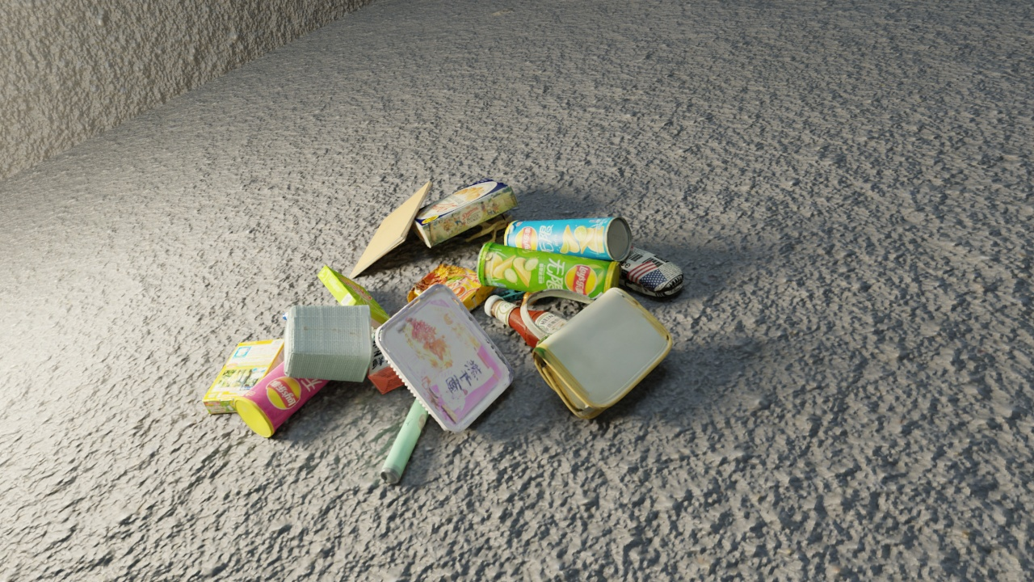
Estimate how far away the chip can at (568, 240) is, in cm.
120.2
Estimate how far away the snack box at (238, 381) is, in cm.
115.6
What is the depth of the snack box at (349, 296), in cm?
123.0
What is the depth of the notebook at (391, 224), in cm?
141.5
